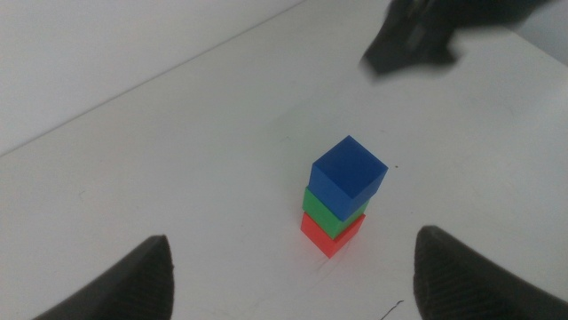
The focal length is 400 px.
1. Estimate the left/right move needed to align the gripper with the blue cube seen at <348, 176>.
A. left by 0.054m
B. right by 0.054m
B
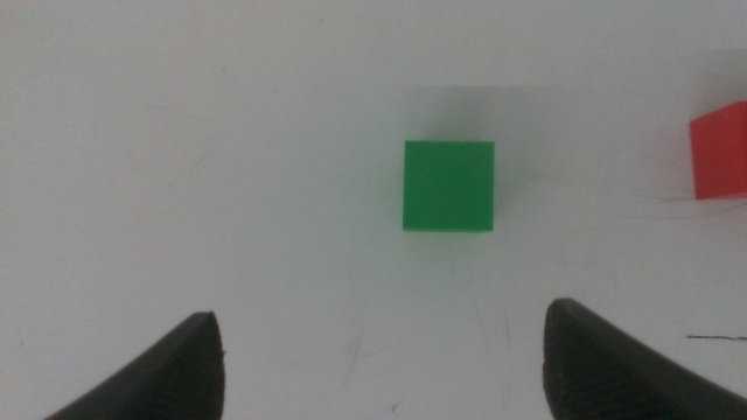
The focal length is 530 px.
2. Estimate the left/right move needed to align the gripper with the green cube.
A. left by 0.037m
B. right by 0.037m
B
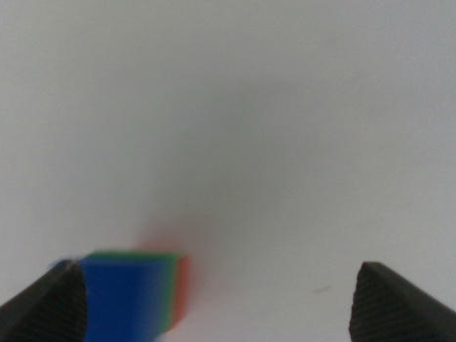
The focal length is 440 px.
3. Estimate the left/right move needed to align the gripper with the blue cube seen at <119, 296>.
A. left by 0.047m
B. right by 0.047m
A
